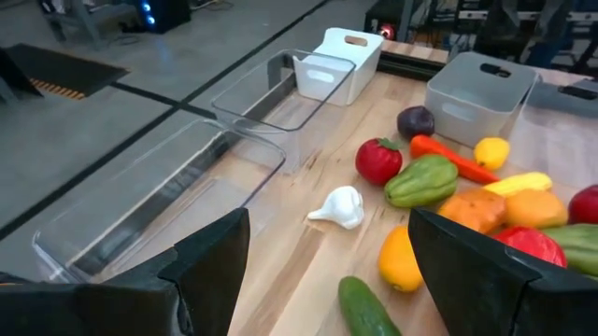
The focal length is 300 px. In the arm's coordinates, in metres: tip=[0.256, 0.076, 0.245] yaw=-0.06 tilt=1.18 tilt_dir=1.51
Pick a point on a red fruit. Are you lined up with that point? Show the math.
Red fruit: pixel (584, 201)
Spot straight below the gripper: below the image
Offset right in the image: about 0.349 m
Offset up in the image: about 0.187 m
Image right, in the arm's axes = (cos(yaw), sin(yaw)) = (cos(-0.06), sin(-0.06)) = (0.998, -0.060)
Image up, in the arm's axes = (-sin(yaw), cos(yaw)) = (0.060, 0.998)
Move = offset right * image right + offset up * image up = 0.349 * (0.998, -0.060) + 0.187 * (0.060, 0.998) = (0.360, 0.166) m
New position = tip + move = (0.256, 0.076) + (0.360, 0.166) = (0.616, 0.242) m
Length of the move = sqrt(0.360^2 + 0.166^2) = 0.396 m
Lined up (within 0.02 m)? 0.396 >= 0.02, so no
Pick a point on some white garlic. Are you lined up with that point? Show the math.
White garlic: pixel (341, 210)
Spot straight below the gripper: below the image
Offset right in the image: about 0.039 m
Offset up in the image: about 0.178 m
Image right, in the arm's axes = (cos(yaw), sin(yaw)) = (cos(-0.06), sin(-0.06)) = (0.998, -0.060)
Image up, in the arm's axes = (-sin(yaw), cos(yaw)) = (0.060, 0.998)
Move = offset right * image right + offset up * image up = 0.039 * (0.998, -0.060) + 0.178 * (0.060, 0.998) = (0.050, 0.175) m
New position = tip + move = (0.256, 0.076) + (0.050, 0.175) = (0.306, 0.251) m
Length of the move = sqrt(0.050^2 + 0.175^2) = 0.182 m
Lined up (within 0.02 m)? 0.182 >= 0.02, so no
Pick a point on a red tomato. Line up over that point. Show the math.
Red tomato: pixel (378, 158)
Spot straight below the gripper: below the image
Offset right in the image: about 0.099 m
Offset up in the image: about 0.259 m
Image right, in the arm's axes = (cos(yaw), sin(yaw)) = (cos(-0.06), sin(-0.06)) = (0.998, -0.060)
Image up, in the arm's axes = (-sin(yaw), cos(yaw)) = (0.060, 0.998)
Move = offset right * image right + offset up * image up = 0.099 * (0.998, -0.060) + 0.259 * (0.060, 0.998) = (0.114, 0.253) m
New position = tip + move = (0.256, 0.076) + (0.114, 0.253) = (0.370, 0.329) m
Length of the move = sqrt(0.114^2 + 0.253^2) = 0.277 m
Already lined up (within 0.02 m)? 0.277 >= 0.02, so no
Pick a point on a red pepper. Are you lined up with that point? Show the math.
Red pepper: pixel (526, 239)
Spot straight below the gripper: below the image
Offset right in the image: about 0.234 m
Offset up in the image: about 0.122 m
Image right, in the arm's axes = (cos(yaw), sin(yaw)) = (cos(-0.06), sin(-0.06)) = (0.998, -0.060)
Image up, in the arm's axes = (-sin(yaw), cos(yaw)) = (0.060, 0.998)
Move = offset right * image right + offset up * image up = 0.234 * (0.998, -0.060) + 0.122 * (0.060, 0.998) = (0.241, 0.108) m
New position = tip + move = (0.256, 0.076) + (0.241, 0.108) = (0.497, 0.184) m
Length of the move = sqrt(0.241^2 + 0.108^2) = 0.264 m
Lined up (within 0.02 m)? 0.264 >= 0.02, so no
